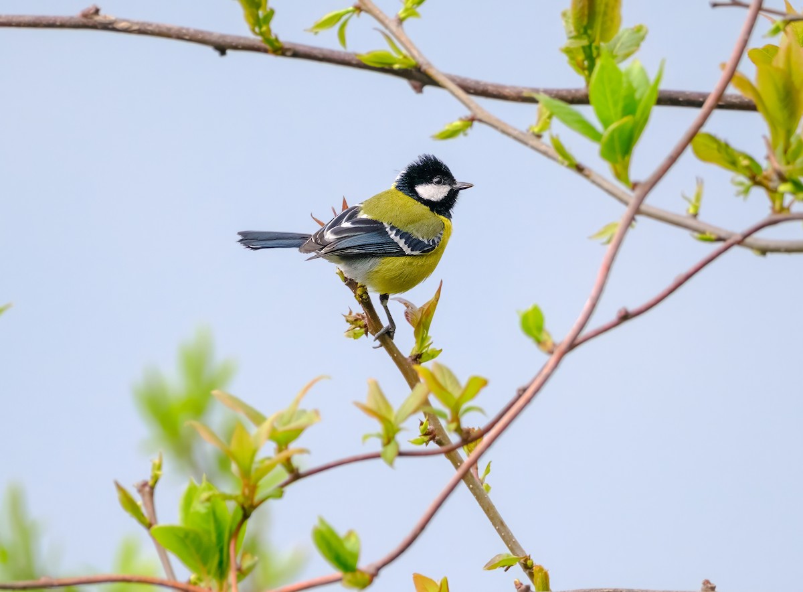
**Question:** Is the distance from the camera to the leaf cluster @ column 391, row 415 smaller than the distance from the camera to pixel column 603, row 40?
**Answer:** yes

**Question:** Please compare the green leaf @ column 646, row 105 and the thin twig @ column 442, row 432 and say which is nearer to the camera.
**Answer:** the green leaf

**Question:** How far apart, point to point, are the green leaf @ column 646, row 105 and the thin twig @ column 442, row 432 in millimetres?
**Answer:** 276 mm

**Question:** For this image, determine the depth of pixel column 795, row 183. Report lengths in millimetres.
**Answer:** 743 mm

